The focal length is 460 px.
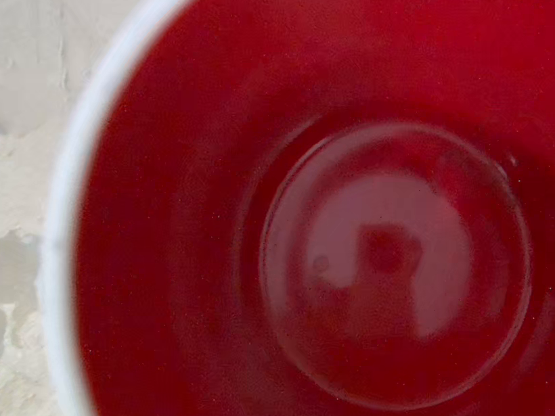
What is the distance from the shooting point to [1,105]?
19.3cm

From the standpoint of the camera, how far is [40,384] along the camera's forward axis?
0.168 m

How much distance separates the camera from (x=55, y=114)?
0.187 metres

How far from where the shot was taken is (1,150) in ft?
0.620

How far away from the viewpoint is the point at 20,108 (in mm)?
190

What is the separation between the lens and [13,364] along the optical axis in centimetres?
17.2

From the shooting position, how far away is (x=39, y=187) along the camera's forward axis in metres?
0.183
